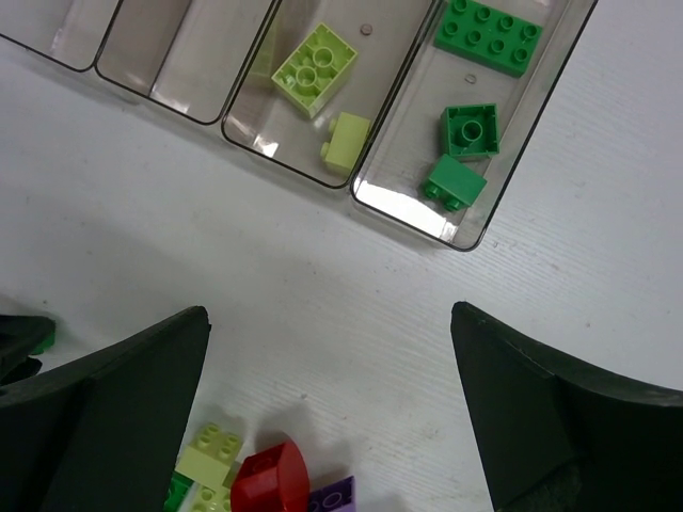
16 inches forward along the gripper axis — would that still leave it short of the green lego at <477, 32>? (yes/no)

No

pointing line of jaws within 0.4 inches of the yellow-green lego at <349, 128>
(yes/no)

No

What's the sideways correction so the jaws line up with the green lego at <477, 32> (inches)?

3.6 inches right

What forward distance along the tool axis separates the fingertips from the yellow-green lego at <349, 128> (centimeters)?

14.3 centimeters

